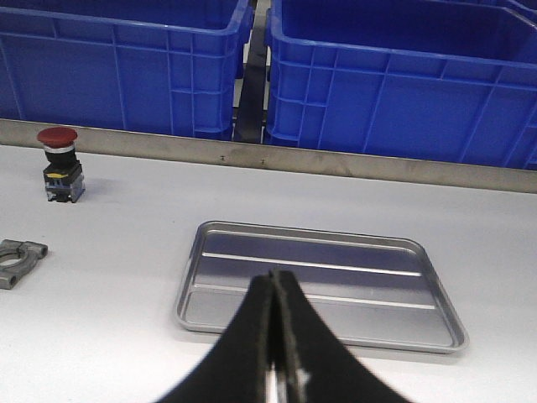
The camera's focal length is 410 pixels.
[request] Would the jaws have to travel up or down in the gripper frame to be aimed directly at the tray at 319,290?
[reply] down
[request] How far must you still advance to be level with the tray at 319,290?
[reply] 0.22 m
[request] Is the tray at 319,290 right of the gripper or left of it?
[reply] right
